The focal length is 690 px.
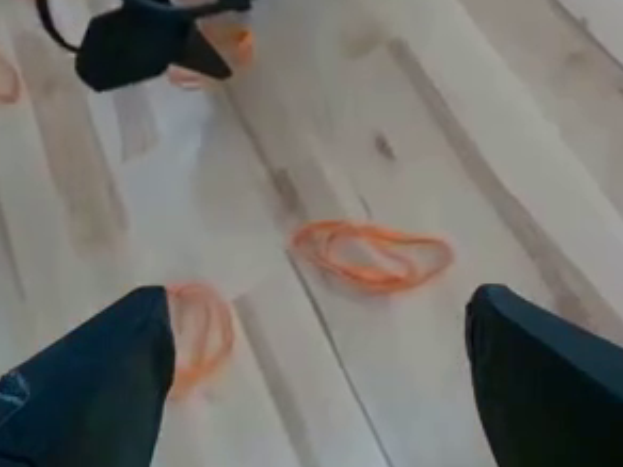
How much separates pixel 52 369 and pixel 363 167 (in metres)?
0.374

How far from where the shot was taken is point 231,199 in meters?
0.452

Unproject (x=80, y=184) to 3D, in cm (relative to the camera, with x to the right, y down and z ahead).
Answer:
(-16.6, -3.5, 48.5)

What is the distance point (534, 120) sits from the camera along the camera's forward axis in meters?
0.422

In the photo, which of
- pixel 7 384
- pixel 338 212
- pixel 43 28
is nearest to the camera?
pixel 7 384

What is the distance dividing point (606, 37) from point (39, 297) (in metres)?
0.401

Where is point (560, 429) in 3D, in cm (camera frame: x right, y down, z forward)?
(2.9, 2.3, 8.3)

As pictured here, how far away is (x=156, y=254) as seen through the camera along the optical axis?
45.2 cm

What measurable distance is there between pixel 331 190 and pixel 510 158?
109 mm

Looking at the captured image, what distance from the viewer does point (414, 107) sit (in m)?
0.444

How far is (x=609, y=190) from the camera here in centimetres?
39.8

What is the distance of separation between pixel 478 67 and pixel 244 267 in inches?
7.69

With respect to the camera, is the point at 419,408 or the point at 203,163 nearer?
the point at 419,408

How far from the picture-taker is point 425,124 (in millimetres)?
438

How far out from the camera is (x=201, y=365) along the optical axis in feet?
1.374

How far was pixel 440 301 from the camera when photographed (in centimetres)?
39.9

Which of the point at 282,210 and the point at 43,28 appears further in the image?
the point at 43,28

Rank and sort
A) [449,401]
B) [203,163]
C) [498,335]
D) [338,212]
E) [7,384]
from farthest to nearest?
[203,163], [338,212], [449,401], [498,335], [7,384]

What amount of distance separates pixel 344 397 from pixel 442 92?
19.8 centimetres

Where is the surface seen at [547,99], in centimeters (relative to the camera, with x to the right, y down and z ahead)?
(14.2, -8.2, 42.5)

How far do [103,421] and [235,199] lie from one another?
1.258 feet

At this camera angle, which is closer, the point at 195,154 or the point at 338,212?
the point at 338,212

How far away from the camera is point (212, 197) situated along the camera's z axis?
1.496ft
